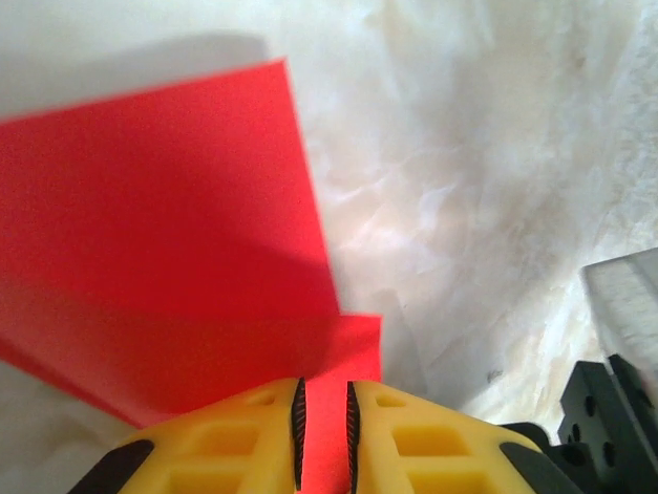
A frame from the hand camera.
Question: In this picture, how far from the camera is point column 258, row 24? Use centimetres. Just the number.
Answer: 8.8

Question: Which is closest to the camera between point column 110, row 115 and point column 268, row 374?
Answer: point column 110, row 115

Question: Report the depth value at point column 395, row 177. Use centimetres. Just the number.
Answer: 12.6

Question: Ranking point column 363, row 241 and point column 146, row 220 by distance from the camera, which comes out farther?
Answer: point column 363, row 241

Question: Compute the depth of point column 629, row 283 in camera coordinates. Use centimetres. Just the number.
Answer: 8.9

Question: Compute the norm of the vector from point column 395, row 177 to point column 146, row 220. Use centimetres. Just the number.
Answer: 7.4

